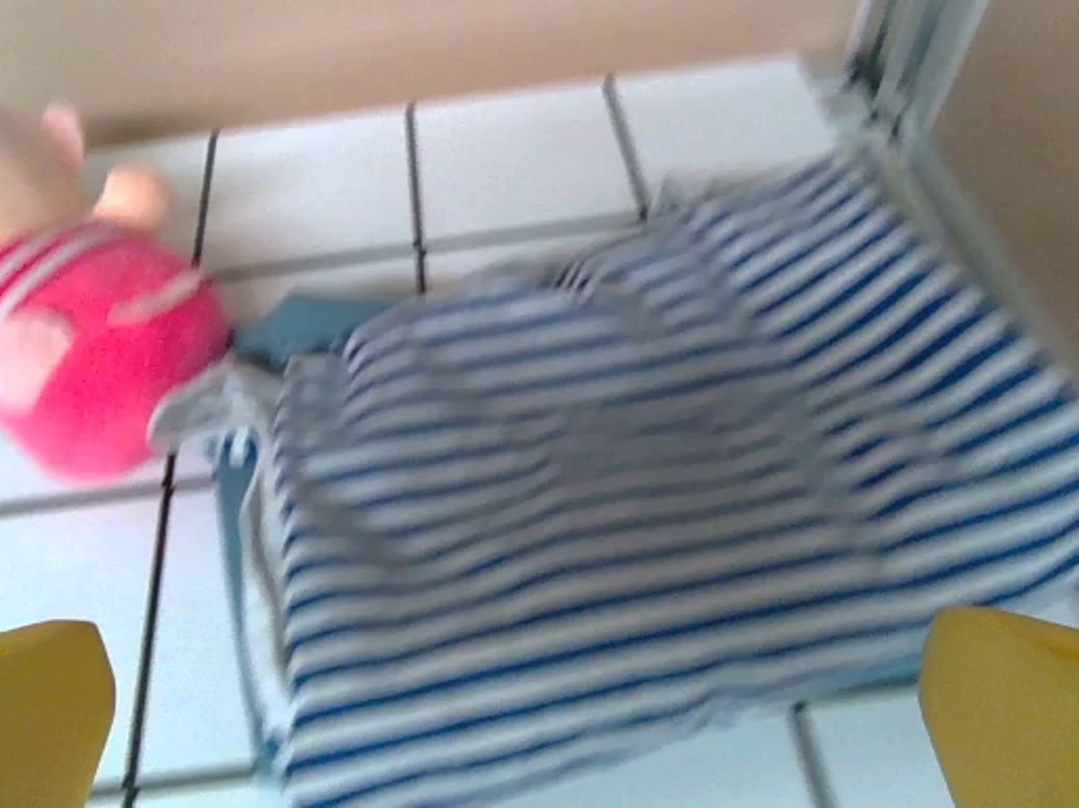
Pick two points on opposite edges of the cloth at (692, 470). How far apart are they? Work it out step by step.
True size ≈ 22.6 cm
Edge pixels: (244, 627), (1039, 349)
Size in pixels = √((1039 − 244)² + (627 − 349)²) = 842 px
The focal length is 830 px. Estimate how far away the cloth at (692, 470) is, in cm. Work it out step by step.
Depth = focal length × true size / size in pixels = 830 × 22.6 / 842 = 22.3 cm
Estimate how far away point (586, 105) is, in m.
0.41
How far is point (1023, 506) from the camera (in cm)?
20.3
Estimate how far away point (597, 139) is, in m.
0.39
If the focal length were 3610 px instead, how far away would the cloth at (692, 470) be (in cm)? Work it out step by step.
Depth = focal length × true size / size in pixels = 3610 × 22.6 / 842 = 96.9 cm
